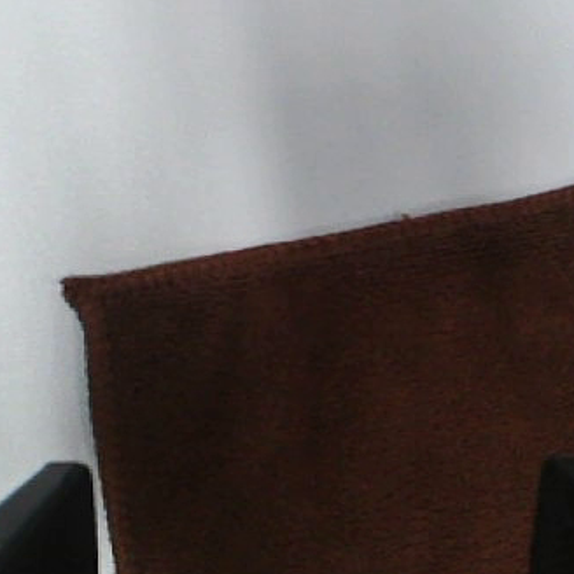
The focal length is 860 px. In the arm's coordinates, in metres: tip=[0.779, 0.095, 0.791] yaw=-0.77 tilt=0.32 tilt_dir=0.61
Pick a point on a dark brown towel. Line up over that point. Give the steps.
Dark brown towel: at (329, 413)
Where the gripper would land: (289, 434)
Error right in the picture ≈ 0.009 m
Error up in the picture ≈ 0.004 m
Picture right, in the arm's axes = (cos(yaw), sin(yaw)) = (cos(-0.77), sin(-0.77)) = (0.718, -0.696)
Picture up, in the arm's axes = (-sin(yaw), cos(yaw)) = (0.696, 0.718)
Move = error right * picture right + error up * picture up = 0.009 * (0.718, -0.696) + 0.004 * (0.696, 0.718) = (0.009, -0.003) m
New position = tip + move = (0.779, 0.095) + (0.009, -0.003) = (0.788, 0.092) m
Length of the move = sqrt(0.009^2 + (-0.003)^2) = 0.009 m
Lined up already (within 0.02 m)? 0.009 < 0.02, so yes
